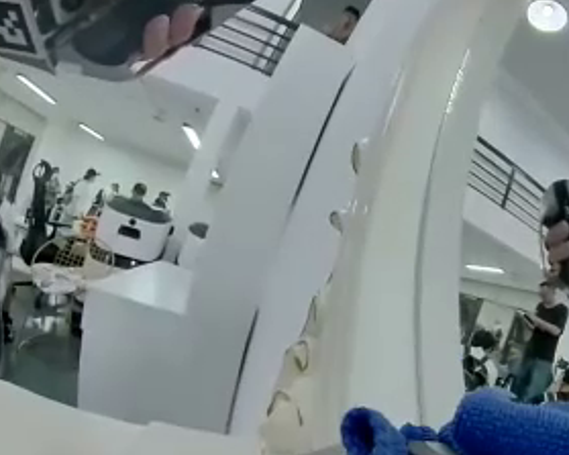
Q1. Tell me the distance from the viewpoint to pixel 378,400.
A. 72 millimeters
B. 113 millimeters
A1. B.

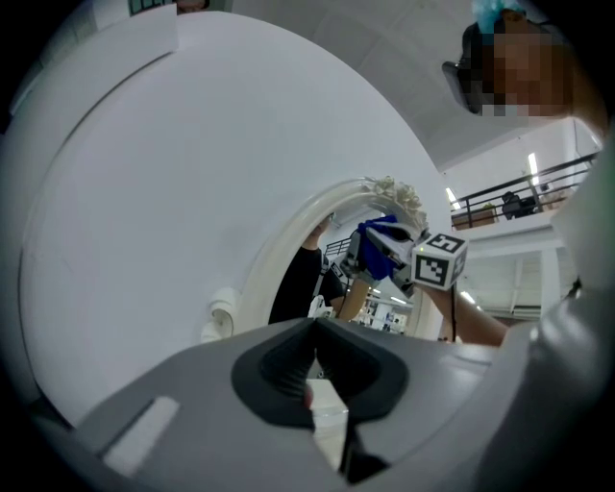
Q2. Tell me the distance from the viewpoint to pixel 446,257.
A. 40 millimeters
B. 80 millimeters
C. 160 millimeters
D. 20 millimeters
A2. C.

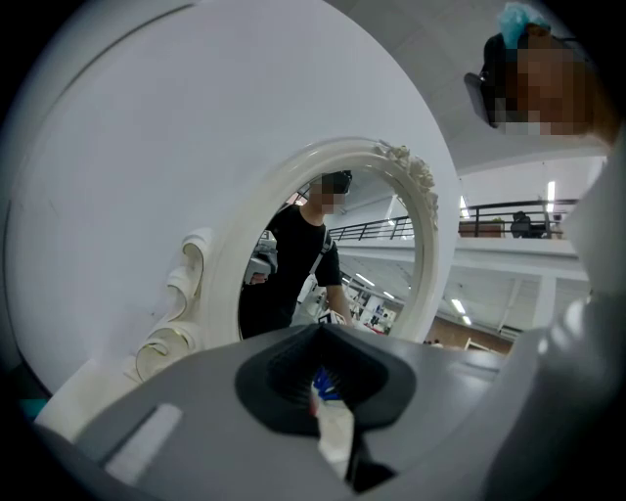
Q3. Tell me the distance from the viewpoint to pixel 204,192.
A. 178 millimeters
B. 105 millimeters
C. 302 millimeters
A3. A.

